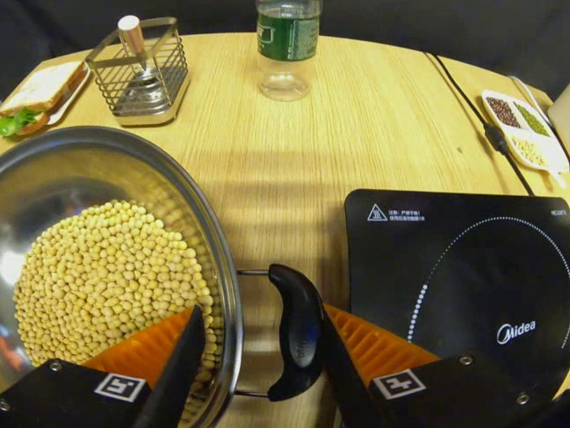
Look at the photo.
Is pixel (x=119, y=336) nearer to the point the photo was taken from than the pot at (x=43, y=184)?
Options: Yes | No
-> Yes
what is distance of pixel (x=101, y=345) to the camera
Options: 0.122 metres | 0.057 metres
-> 0.122 metres
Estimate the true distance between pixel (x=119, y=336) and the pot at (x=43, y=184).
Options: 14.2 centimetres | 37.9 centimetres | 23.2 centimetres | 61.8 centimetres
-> 14.2 centimetres
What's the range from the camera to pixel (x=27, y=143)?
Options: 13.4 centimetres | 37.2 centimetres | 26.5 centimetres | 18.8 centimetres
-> 13.4 centimetres
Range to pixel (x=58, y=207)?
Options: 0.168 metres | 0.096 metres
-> 0.168 metres
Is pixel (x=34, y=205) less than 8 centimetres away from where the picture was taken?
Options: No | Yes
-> No
